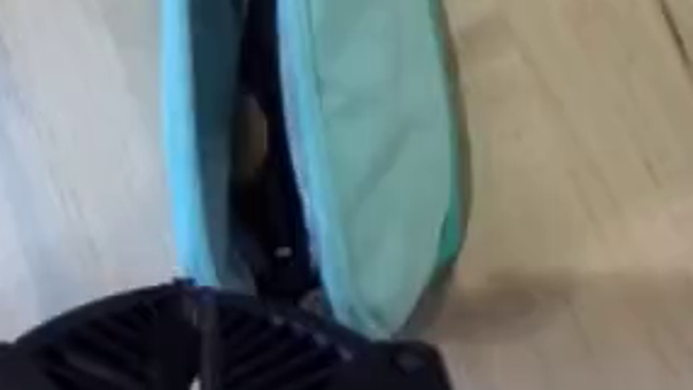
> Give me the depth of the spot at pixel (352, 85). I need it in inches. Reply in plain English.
Its depth is about 9.7 in.
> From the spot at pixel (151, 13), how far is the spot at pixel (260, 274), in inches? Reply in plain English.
4.7 in
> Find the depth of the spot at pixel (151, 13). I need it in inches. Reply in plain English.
Looks like 13.5 in.
